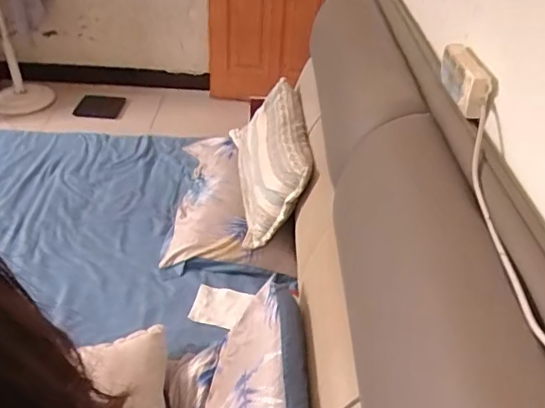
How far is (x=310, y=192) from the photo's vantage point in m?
1.408

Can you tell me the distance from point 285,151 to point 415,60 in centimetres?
43.7

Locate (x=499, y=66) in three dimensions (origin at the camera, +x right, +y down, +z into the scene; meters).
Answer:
(0.535, -0.325, 1.218)

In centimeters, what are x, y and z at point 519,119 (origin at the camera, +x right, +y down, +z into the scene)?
(63.5, -21.7, 132.9)

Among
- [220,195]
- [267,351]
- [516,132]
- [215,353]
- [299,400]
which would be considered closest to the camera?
[299,400]

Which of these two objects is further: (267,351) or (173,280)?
(173,280)

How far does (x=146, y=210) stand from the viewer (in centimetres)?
179.4

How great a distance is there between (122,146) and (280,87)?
686mm

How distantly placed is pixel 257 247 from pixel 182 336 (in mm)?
346

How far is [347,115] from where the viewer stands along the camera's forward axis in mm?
1851

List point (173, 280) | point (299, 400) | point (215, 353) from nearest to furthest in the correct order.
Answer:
point (299, 400)
point (215, 353)
point (173, 280)

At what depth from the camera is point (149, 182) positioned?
6.591 ft

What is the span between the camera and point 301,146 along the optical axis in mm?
1483

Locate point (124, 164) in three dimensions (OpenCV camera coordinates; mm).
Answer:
(-554, -148, 1937)

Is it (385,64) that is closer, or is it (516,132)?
(516,132)

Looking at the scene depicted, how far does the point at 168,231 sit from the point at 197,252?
0.743 feet

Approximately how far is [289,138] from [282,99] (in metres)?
0.325

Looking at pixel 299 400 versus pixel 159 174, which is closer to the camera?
pixel 299 400

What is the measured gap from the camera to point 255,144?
71.51 inches

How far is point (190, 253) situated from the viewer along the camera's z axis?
151.2cm

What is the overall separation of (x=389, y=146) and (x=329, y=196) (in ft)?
0.871

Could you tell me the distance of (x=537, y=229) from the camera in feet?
2.282

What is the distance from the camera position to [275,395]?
91.4 centimetres
